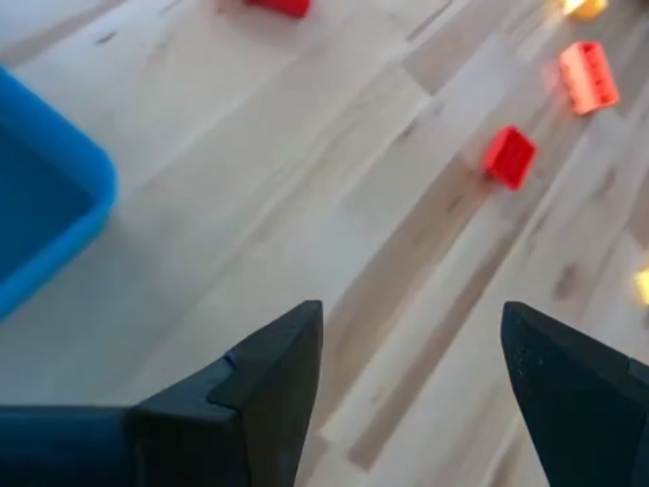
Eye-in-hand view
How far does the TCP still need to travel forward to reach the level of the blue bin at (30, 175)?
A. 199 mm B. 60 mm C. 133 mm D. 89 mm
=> C.
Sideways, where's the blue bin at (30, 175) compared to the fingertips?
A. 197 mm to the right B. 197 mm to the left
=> B.
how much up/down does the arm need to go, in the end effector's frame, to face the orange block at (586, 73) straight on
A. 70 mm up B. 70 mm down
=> A.
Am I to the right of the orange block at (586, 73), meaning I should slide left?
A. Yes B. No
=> B.
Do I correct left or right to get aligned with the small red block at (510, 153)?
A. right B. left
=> A.
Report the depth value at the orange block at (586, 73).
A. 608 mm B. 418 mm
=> B.
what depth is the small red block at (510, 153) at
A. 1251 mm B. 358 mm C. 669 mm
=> B.
